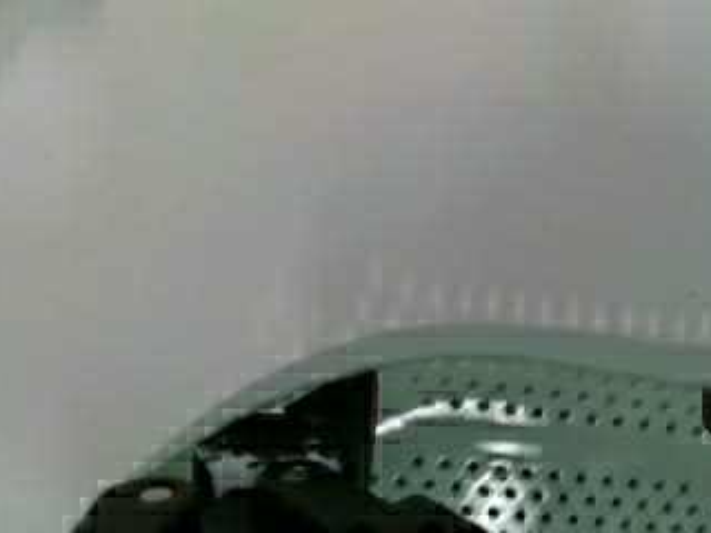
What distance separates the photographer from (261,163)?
193 mm

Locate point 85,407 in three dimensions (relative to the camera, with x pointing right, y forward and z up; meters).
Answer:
(-0.076, 0.200, -0.040)

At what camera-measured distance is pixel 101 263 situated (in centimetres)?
19.8

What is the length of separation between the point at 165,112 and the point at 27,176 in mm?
43

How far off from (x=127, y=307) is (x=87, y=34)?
7.8cm

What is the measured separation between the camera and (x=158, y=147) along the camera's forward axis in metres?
0.196

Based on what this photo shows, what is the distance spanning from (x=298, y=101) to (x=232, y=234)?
4.2 centimetres

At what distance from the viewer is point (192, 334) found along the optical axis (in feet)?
0.649

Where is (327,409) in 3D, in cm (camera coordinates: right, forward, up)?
(-0.5, 12.9, -2.7)

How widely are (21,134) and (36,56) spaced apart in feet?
0.074

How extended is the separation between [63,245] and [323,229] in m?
0.073

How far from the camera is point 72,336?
0.655 ft

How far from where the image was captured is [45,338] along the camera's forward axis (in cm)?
20.0

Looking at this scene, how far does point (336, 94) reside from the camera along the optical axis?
0.190 metres

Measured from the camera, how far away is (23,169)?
0.658ft

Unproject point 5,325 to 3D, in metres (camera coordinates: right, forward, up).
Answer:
(-0.098, 0.201, -0.017)

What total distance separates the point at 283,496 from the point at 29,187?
0.465 ft

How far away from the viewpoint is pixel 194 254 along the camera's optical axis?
0.643 ft
